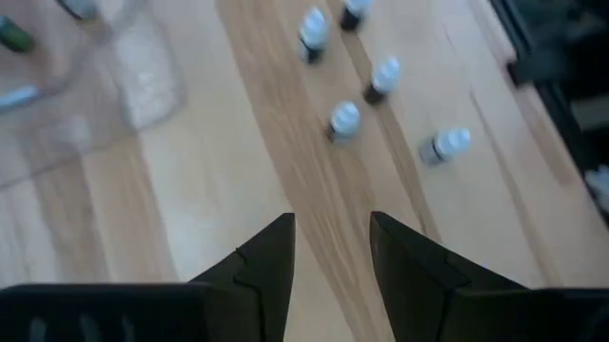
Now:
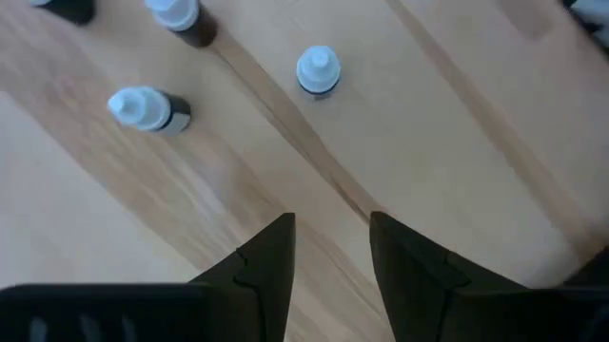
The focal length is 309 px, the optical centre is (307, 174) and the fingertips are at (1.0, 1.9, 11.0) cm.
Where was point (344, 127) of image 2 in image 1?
[439, 188]
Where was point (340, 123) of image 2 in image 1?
[437, 184]
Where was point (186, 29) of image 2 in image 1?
[378, 90]
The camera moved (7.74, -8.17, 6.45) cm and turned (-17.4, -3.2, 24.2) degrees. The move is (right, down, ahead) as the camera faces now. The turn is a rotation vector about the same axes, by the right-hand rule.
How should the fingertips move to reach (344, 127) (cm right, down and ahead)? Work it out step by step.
Match in image 1: (439, 188)
Lens distortion: small
Without the rotation = (439, 188) rotated by (17.4, 3.2, -24.2) degrees = (441, 29)
Shift in y = 29 − 127 = -98 px
Pixels from centre = 29 − 174 = -145 px
Depth = (focal length × move down − pixels from centre × move ahead) / shift = (309 × (-8.17) − (-145) × 6.45) / (-98) = (-2524.53 − (-935.25)) / (-98) = -1589.28 / (-98) = 16.2 cm
Right of the camera = (x − centre x) × depth / focal length = (344 − 307) × 16.2 / 309 = 1.9 cm
Down from the camera = (y − centre y) × depth / focal length = (127 − 174) × 16.2 / 309 = -2.5 cm
From the fingertips = (right, down, depth) − fingertips = (1.9, -2.5, 16.2) − (1.0, 1.9, 11.0) = (0.9, -4.4, 5.2) cm
Would closing now pinch that exact spot? no
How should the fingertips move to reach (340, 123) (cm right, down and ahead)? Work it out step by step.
Match in image 1: (437, 184)
Lens distortion: small
Without the rotation = (437, 184) rotated by (17.4, 3.2, -24.2) degrees = (438, 25)
Shift in x = 438 − 340 = 98 px
Pixels from centre = 438 − 307 = 131 px
Depth = (focal length × move right − pixels from centre × move ahead) / shift = (309 × 7.74 − 131 × 6.45) / 98 = (2391.66 − 844.95) / 98 = 1546.71 / 98 = 15.8 cm
Right of the camera = (x − centre x) × depth / focal length = (340 − 307) × 15.8 / 309 = 1.7 cm
Down from the camera = (y − centre y) × depth / focal length = (123 − 174) × 15.8 / 309 = -2.6 cm
From the fingertips = (right, down, depth) − fingertips = (1.7, -2.6, 15.8) − (1.0, 1.9, 11.0) = (0.7, -4.5, 4.8) cm
Would closing now pinch that exact spot? no
